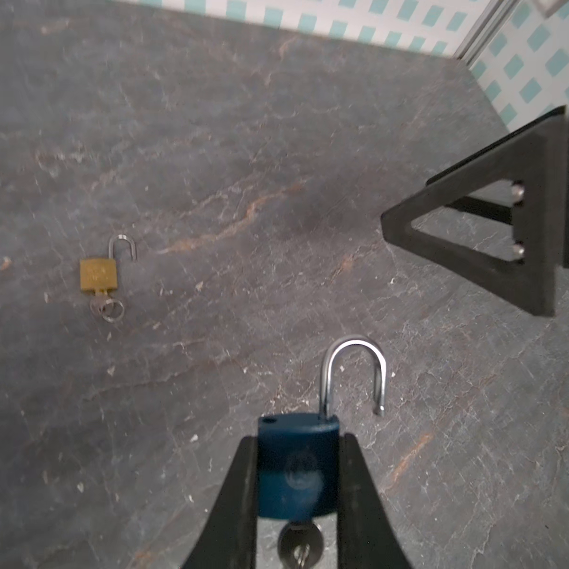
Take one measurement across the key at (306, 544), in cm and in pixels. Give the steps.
Actual size ≈ 1.3 cm
Opposite edges: (277, 544), (324, 544)
Size in the image = 324 - 277 = 47 px
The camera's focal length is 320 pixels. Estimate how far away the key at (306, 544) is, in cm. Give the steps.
Distance = focal length · actual size / size in the image = 320 · 1.3 / 47 = 8.9 cm
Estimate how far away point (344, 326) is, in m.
0.307
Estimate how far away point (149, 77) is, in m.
0.359
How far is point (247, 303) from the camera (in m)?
0.286
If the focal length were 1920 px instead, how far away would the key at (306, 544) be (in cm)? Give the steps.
Distance = focal length · actual size / size in the image = 1920 · 1.3 / 47 = 53.1 cm
